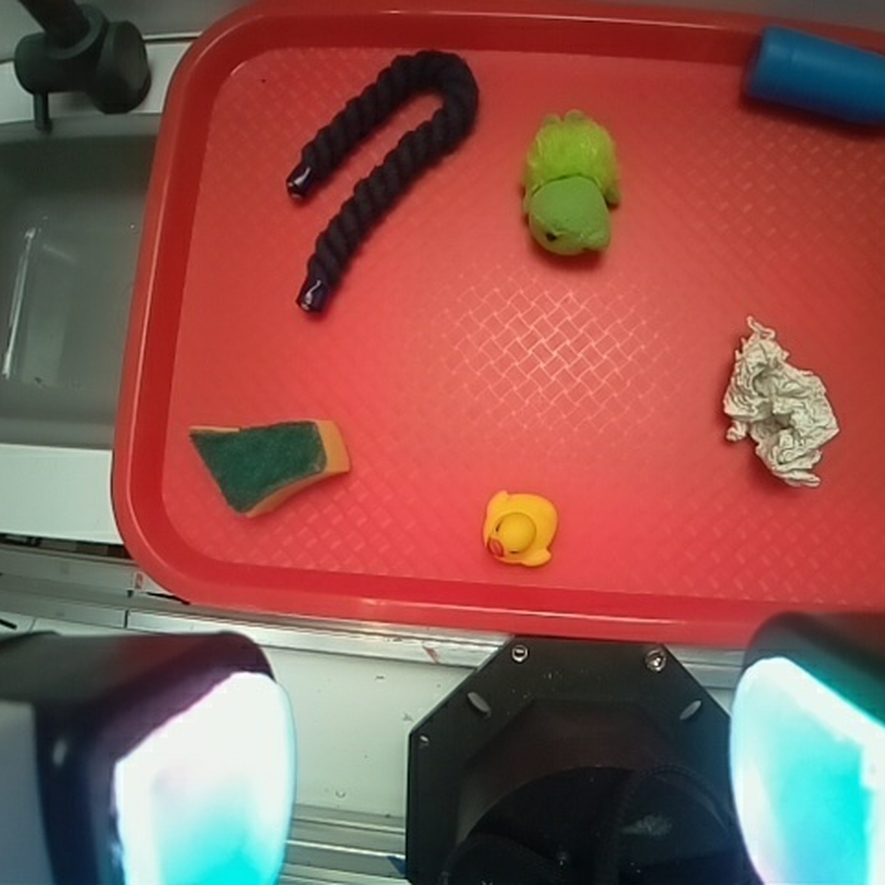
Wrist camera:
**Which way, left or right in the image, would the sponge be shoved if the duck were pushed straight into it?**
left

**Which side of the sponge, left or right as the camera sees it, would you poke so that it slides farther from the duck?**
right

